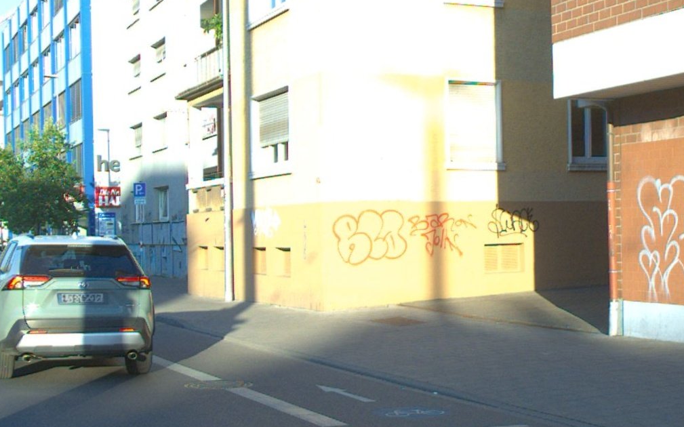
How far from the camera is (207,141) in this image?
1516 inches

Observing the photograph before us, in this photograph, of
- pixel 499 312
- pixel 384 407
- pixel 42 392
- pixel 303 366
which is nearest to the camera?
pixel 384 407

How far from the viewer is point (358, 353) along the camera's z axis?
1509cm

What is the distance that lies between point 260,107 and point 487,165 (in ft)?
19.3

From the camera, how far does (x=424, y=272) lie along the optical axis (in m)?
22.8

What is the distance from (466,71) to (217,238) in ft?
28.5

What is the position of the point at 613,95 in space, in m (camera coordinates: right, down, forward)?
(3.94, -1.63, 15.77)

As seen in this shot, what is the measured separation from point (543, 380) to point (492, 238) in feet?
39.6

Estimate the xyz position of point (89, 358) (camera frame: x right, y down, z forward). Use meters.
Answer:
(-2.83, 1.55, 12.38)

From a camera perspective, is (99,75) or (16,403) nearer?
(16,403)

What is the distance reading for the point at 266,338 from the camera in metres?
17.8

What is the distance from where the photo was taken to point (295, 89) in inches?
928

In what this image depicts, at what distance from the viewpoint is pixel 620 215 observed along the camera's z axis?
51.7ft

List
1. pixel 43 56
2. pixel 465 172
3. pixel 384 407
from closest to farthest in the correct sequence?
pixel 384 407
pixel 465 172
pixel 43 56

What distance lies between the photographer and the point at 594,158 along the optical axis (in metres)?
24.9

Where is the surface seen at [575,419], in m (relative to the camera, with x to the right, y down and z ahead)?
(2.02, 1.70, 9.39)

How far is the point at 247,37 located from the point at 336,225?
6.36 m

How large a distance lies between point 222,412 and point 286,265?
47.4 ft

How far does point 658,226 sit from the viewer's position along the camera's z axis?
15076 millimetres

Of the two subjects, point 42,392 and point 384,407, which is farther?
point 42,392

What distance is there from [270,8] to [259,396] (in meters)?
15.9

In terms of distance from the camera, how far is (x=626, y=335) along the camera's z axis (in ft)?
49.7
